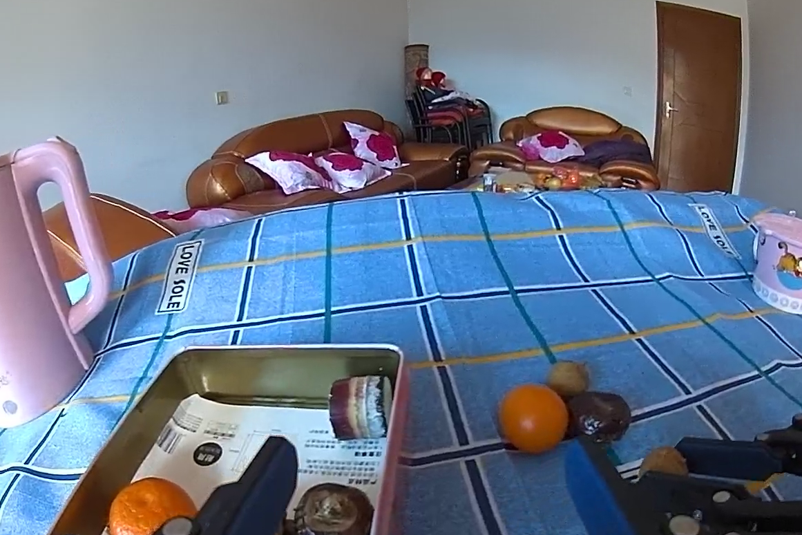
**Question:** If the camera swivels sideways, in which direction, left or right, is the dark wrinkled fruit located at <600, 415> lost before it is ever centred?
**Answer:** left

**Question:** If the wrist camera were rolled a full turn about its viewing axis before the shot, which side of the orange located at <531, 412> would the dark brown fruit located at <331, 515> appear on, left or right?
**Answer:** left

**Question:** In a horizontally mirrored copy of this shot, the dark brown fruit located at <331, 515> sits on which side of the dark wrinkled fruit located at <600, 415>, left or right?
**Answer:** right

